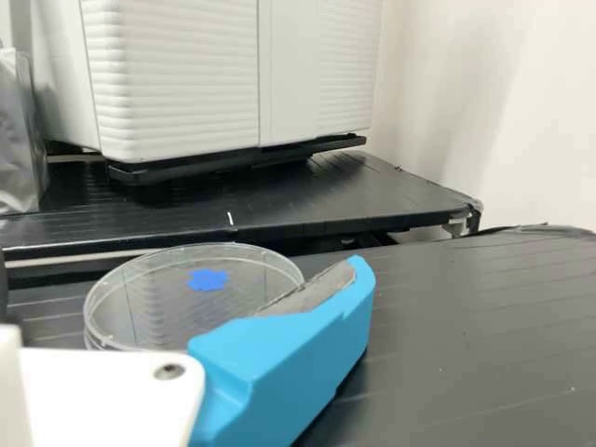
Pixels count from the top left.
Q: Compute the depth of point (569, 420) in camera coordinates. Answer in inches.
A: 5.0 in
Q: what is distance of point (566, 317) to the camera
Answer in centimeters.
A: 17.7 cm
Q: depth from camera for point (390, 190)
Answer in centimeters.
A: 37.3 cm
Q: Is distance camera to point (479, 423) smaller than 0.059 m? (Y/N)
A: N
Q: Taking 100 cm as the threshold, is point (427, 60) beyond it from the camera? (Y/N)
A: N
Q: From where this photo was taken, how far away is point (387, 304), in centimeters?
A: 18.5 cm
